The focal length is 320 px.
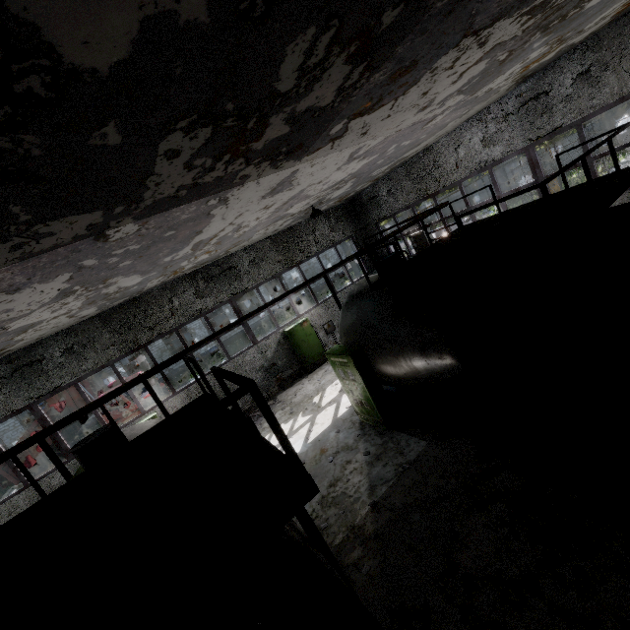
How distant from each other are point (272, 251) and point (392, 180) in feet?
22.5

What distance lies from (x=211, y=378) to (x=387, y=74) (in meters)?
12.6

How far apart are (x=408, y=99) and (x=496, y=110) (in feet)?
24.3

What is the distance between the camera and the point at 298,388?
14.6m

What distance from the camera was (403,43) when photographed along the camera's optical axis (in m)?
3.72

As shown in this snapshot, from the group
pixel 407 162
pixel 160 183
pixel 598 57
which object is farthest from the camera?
pixel 407 162

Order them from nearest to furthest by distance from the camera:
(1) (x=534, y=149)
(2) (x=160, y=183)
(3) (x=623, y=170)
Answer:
(2) (x=160, y=183)
(3) (x=623, y=170)
(1) (x=534, y=149)

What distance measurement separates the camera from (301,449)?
32.4ft

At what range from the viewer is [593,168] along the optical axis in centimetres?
973

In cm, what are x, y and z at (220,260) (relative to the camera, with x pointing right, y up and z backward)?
(-431, 251, -1445)

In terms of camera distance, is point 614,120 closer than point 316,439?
No

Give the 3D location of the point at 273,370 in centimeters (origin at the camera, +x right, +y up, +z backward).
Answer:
(-203, -270, -1527)

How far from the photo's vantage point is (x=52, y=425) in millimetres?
6539

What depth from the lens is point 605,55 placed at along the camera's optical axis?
841 centimetres

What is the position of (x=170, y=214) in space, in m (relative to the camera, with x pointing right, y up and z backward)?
(-2.46, 1.72, -5.38)

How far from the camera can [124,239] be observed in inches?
215

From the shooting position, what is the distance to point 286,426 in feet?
38.4

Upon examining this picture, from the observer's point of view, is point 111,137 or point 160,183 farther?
point 160,183

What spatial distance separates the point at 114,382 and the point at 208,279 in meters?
9.17

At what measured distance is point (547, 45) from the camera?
7.13m

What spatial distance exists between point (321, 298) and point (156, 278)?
26446 millimetres

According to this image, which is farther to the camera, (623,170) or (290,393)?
(290,393)

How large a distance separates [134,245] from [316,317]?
11240 millimetres
